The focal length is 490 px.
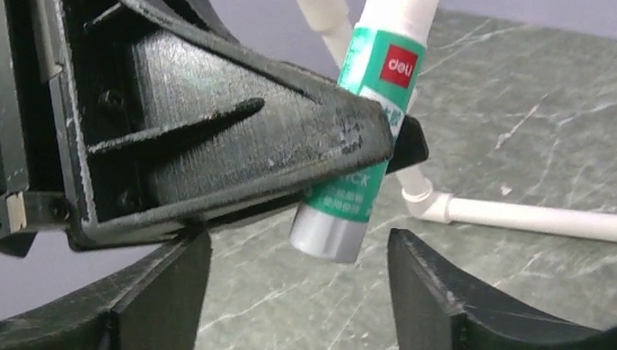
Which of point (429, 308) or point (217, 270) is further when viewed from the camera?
point (217, 270)

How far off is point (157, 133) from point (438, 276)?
0.080 meters

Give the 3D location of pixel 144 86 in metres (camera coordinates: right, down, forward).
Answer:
(-0.047, -0.026, 0.143)

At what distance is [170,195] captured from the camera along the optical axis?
135 mm

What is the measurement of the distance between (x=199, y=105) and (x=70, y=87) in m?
0.035

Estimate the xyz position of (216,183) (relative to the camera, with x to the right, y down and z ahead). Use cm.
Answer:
(-2.4, 0.2, 12.9)

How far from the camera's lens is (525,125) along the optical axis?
58.7 cm

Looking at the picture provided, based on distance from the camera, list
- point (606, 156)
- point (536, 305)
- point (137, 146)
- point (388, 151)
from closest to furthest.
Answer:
point (388, 151) → point (137, 146) → point (536, 305) → point (606, 156)

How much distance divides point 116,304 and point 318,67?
0.704m

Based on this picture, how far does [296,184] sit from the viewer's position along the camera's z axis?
0.120 meters

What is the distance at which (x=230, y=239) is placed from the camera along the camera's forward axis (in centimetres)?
67.2

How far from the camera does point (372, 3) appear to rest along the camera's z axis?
126mm

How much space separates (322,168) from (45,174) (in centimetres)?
8.1

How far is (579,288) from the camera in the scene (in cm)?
44.0

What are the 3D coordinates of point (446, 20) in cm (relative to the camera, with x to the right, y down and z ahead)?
(22.5, -25.1, 79.4)

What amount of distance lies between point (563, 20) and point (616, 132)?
0.706ft

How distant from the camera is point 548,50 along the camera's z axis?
65.5 cm

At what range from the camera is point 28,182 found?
0.133 meters

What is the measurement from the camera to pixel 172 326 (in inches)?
4.31

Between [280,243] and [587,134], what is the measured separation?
1.261 ft

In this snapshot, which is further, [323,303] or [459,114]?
[459,114]

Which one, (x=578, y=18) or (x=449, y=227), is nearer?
(x=449, y=227)

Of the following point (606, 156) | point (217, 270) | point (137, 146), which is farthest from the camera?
point (217, 270)
